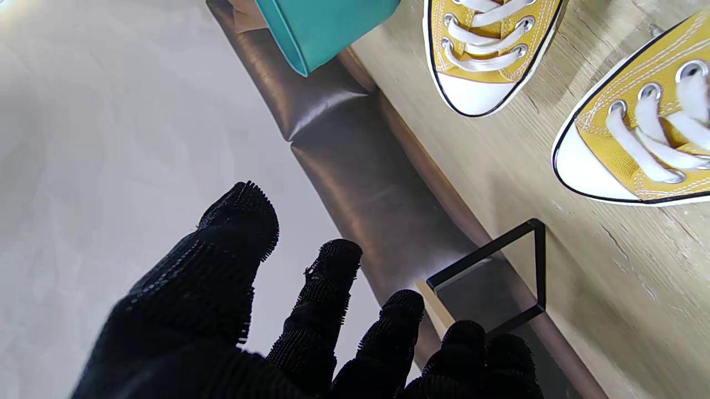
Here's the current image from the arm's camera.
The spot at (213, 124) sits 65.8 centimetres from the camera.
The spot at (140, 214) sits 60.7 centimetres from the camera.
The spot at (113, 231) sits 59.7 centimetres from the camera.
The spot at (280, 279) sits 56.3 centimetres from the camera.
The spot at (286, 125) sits 65.6 centimetres from the camera.
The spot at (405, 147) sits 60.9 centimetres from the camera.
